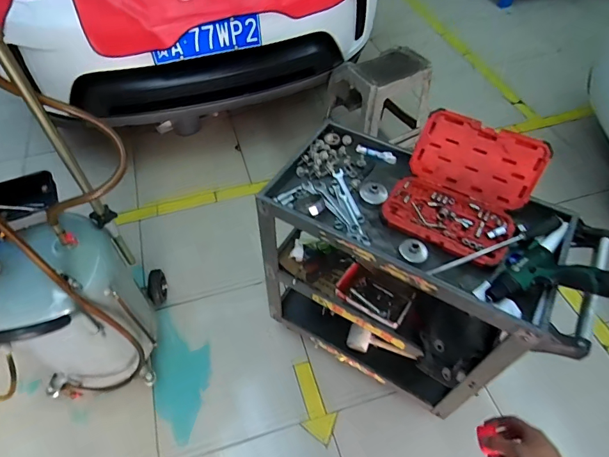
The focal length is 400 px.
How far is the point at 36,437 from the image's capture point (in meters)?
1.32

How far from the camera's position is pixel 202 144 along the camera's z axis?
2.26 m

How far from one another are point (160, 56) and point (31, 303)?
977 mm

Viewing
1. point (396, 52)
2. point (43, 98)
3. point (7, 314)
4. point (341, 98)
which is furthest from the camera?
point (341, 98)

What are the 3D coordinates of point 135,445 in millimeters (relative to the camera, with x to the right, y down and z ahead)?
(-572, 734, 1338)

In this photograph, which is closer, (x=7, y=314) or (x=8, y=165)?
(x=7, y=314)

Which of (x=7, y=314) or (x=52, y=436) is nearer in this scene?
(x=7, y=314)

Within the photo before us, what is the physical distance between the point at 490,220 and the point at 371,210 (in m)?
0.29

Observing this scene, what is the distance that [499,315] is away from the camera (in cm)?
83.7

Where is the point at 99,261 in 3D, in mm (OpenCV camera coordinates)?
(-558, 90, 1074)

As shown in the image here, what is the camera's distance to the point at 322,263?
127.2 centimetres

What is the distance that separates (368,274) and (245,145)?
1.44 m

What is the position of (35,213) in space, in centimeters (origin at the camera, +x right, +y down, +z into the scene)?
(-73.7, -4.1, 107.4)

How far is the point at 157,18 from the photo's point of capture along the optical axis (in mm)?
1425

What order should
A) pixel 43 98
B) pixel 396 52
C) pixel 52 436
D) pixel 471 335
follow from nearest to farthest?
pixel 43 98, pixel 471 335, pixel 52 436, pixel 396 52

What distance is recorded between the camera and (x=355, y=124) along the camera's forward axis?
2.09 m

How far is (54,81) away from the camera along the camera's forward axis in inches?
60.56

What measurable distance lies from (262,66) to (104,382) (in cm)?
146.1

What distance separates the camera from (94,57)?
1.45m

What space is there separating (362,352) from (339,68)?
1264 mm

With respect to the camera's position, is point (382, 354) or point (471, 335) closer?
point (471, 335)

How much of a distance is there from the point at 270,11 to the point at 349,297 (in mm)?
1138

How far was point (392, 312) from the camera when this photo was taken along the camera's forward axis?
1.20 metres
